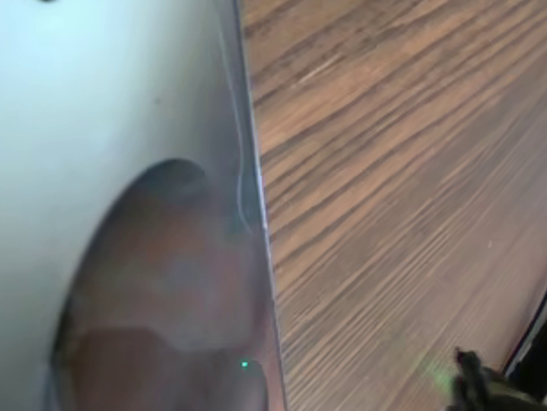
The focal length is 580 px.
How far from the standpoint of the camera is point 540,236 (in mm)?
344

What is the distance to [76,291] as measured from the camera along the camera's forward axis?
8.1 centimetres

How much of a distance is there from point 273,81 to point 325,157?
3.0 centimetres

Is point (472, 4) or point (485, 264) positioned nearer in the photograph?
point (472, 4)

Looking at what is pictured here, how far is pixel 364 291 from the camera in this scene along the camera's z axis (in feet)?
0.599

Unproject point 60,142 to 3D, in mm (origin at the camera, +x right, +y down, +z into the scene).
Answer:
(-26, -8, 70)

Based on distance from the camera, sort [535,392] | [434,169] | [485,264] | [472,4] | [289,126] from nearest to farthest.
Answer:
[289,126], [472,4], [434,169], [485,264], [535,392]

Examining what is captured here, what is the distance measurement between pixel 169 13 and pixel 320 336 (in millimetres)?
117

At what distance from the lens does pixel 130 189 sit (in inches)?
3.27

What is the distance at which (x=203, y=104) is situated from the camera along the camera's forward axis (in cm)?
9.1

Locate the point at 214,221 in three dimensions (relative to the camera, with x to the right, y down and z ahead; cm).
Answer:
(-1.1, 0.3, 10.5)

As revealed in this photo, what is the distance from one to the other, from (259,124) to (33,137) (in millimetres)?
52

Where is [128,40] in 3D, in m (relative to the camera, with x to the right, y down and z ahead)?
(-0.019, -0.021, 0.074)

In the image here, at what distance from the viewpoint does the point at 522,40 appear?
197 millimetres

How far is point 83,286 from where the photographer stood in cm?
8.2

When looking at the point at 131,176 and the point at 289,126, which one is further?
the point at 289,126

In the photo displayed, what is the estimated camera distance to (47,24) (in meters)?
0.064

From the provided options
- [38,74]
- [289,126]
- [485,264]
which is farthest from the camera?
[485,264]

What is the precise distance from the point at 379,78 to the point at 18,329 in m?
0.097

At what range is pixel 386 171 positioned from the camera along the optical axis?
0.160m

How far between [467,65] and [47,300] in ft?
0.458

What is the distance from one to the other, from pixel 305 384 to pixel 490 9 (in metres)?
0.123
